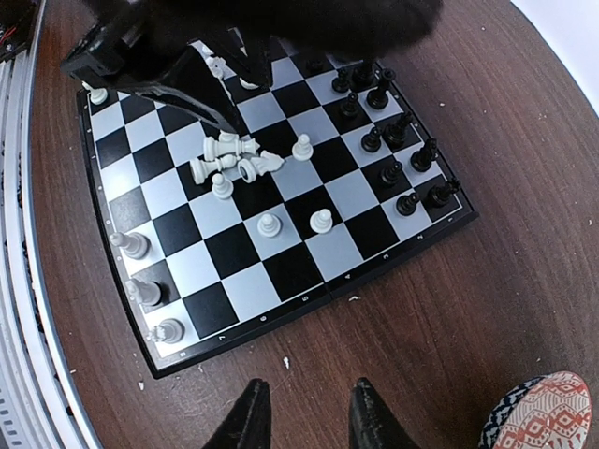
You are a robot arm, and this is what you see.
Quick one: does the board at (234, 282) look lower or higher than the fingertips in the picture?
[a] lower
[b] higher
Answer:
[b] higher
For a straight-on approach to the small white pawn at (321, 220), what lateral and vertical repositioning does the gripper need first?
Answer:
Right: 0.010 metres, then up: 0.001 metres.
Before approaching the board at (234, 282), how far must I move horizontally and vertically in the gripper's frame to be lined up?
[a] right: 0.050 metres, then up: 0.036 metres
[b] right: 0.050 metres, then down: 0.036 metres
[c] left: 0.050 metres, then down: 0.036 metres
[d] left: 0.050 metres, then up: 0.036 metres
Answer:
[c] left: 0.050 metres, then down: 0.036 metres
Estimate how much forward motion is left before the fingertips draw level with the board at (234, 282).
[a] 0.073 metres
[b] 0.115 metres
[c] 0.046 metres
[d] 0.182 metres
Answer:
[b] 0.115 metres
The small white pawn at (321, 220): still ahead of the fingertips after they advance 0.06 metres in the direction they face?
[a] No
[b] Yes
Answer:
[b] Yes
